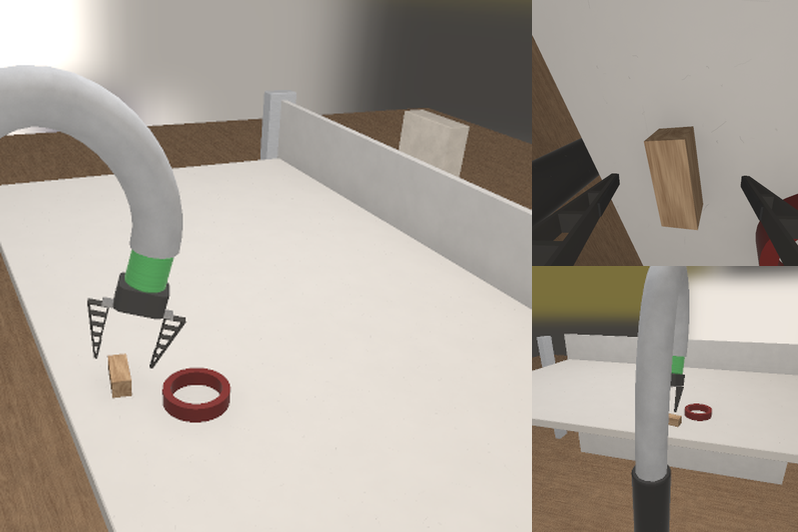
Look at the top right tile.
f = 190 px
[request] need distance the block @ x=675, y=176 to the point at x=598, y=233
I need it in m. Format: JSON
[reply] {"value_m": 1.749}
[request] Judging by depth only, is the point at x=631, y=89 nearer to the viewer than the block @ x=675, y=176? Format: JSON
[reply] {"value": false}
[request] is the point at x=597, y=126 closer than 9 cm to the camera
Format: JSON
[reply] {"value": false}
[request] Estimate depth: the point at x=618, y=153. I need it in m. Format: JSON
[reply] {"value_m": 0.173}
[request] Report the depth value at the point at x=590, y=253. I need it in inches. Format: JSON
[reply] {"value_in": 67.3}
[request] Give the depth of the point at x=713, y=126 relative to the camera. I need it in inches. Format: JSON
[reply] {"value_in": 5.3}
